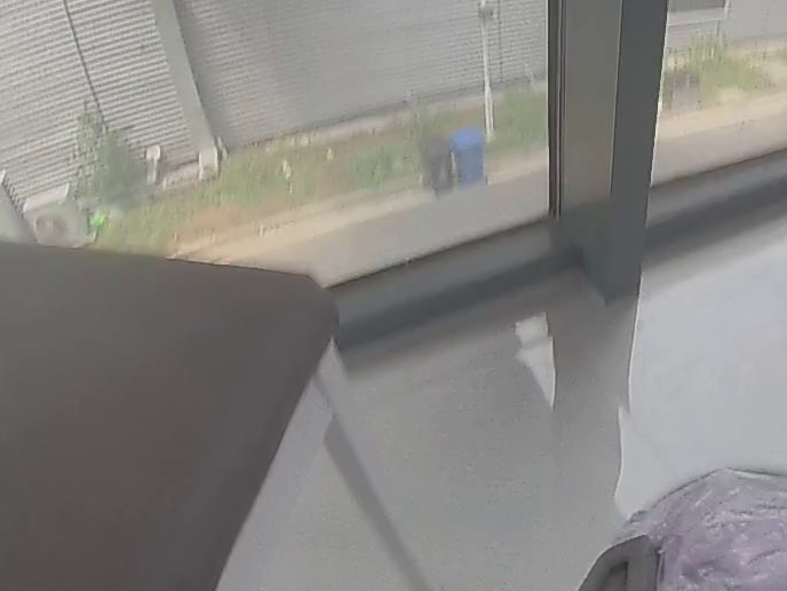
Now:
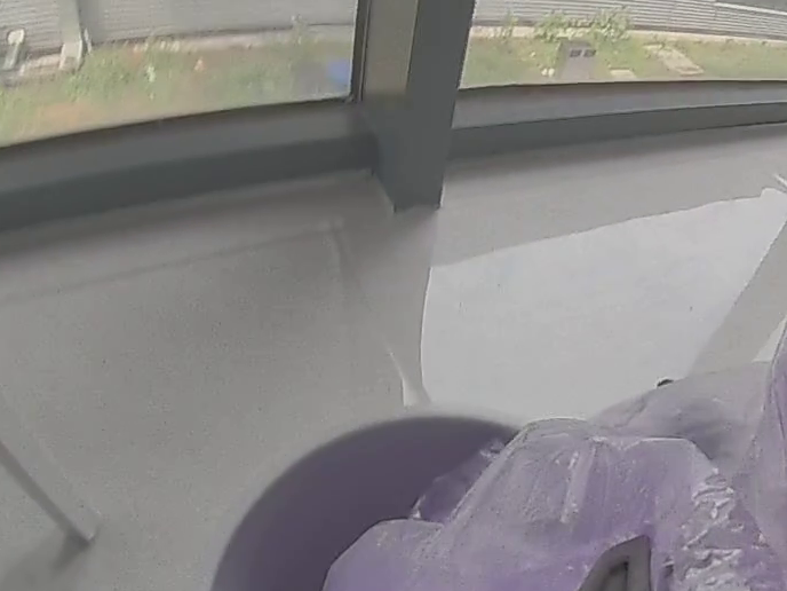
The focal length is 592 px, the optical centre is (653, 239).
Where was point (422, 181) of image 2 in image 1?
[626, 273]
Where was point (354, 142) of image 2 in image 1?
[560, 254]
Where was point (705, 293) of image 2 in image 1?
out of view
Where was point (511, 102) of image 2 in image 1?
[680, 190]
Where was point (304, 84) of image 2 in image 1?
[516, 210]
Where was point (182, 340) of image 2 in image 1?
[475, 431]
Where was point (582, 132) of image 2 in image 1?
[741, 202]
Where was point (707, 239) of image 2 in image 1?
out of view
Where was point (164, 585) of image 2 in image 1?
out of view
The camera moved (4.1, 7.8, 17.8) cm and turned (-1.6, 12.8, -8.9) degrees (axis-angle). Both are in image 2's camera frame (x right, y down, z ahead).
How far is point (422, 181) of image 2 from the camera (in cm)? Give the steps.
Match in image 1: (626, 273)
Lens distortion: too large to triangulate
Depth by eye ≈ 69.8 cm
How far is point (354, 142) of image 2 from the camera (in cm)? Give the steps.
Match in image 1: (560, 254)
Lens distortion: too large to triangulate
Depth by eye ≈ 69.5 cm
